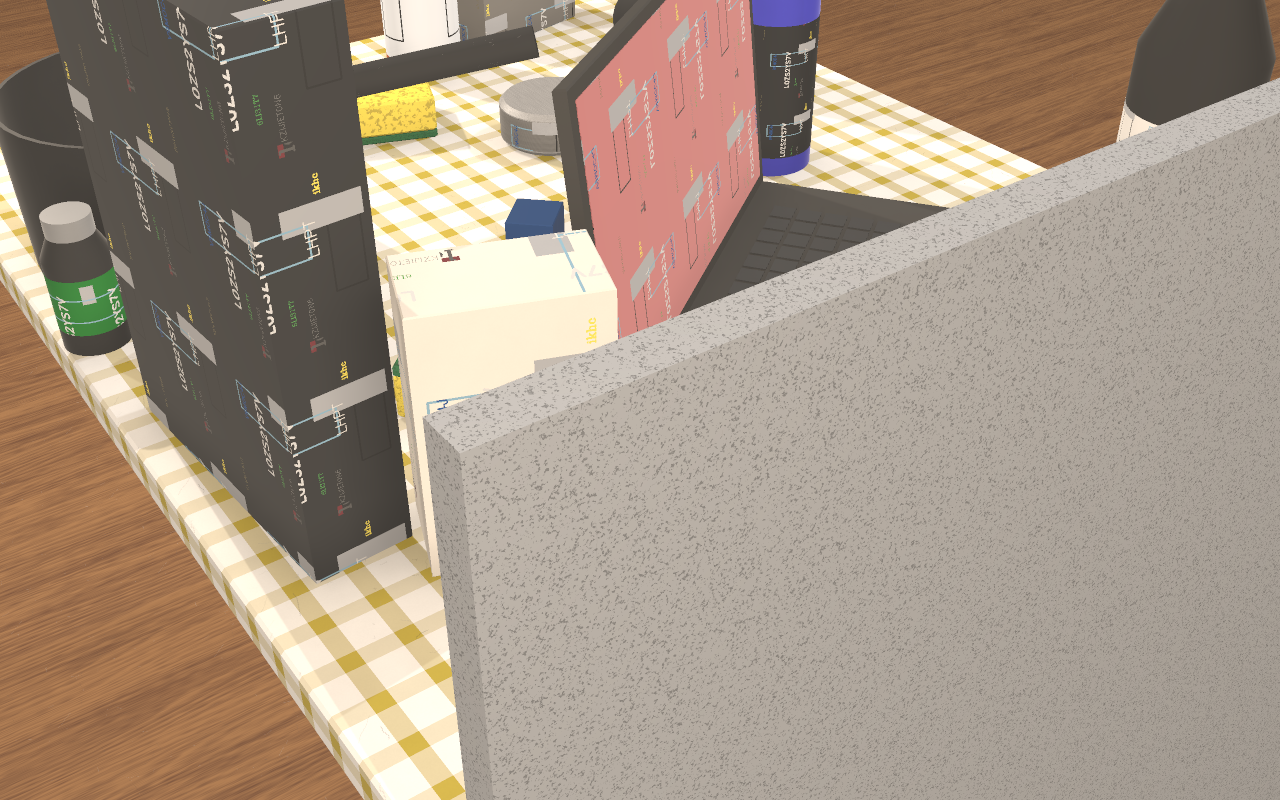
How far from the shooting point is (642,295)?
32.12 inches

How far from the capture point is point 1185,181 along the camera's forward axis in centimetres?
51.9

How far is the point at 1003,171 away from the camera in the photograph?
3.599ft

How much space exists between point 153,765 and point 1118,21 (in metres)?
2.801

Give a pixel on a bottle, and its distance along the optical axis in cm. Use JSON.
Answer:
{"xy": [82, 281], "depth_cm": 85.8}

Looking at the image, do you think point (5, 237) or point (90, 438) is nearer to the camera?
point (5, 237)

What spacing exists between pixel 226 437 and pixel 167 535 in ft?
3.886

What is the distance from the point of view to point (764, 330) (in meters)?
0.414

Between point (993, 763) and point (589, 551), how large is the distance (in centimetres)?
34.0

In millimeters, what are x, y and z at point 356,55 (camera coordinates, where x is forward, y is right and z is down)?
(1296, -262, -319)

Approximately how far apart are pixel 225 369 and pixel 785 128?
52.6 centimetres

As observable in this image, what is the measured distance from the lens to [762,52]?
3.395ft

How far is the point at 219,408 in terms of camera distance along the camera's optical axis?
729mm

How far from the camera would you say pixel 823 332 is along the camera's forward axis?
1.416 ft

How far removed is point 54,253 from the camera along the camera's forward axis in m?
0.851

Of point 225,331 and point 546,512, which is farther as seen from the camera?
point 225,331

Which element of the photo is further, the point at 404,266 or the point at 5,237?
the point at 5,237

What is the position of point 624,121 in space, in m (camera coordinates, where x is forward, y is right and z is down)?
(0.761, -0.008, -0.151)
